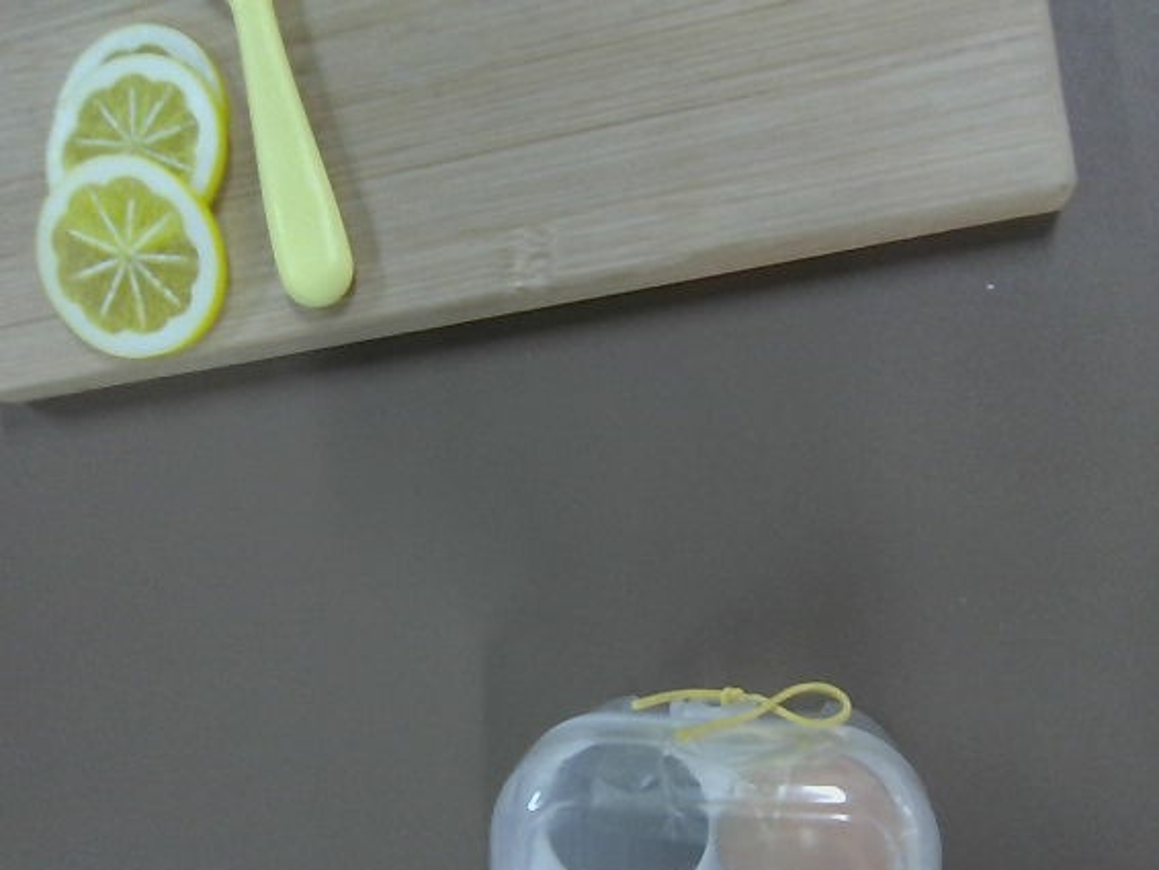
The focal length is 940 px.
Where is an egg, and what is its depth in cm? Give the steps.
Location: (807, 828)
Opposite edges: (717, 846), (891, 846)
Size in the image = 891 - 717 = 174 px
True size ≈ 4.0 cm
Depth = focal length · true size / size in the image = 940 · 4.0 / 174 = 21.6 cm
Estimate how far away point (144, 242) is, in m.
0.279
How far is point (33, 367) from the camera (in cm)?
29.8
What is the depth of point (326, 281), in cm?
27.3
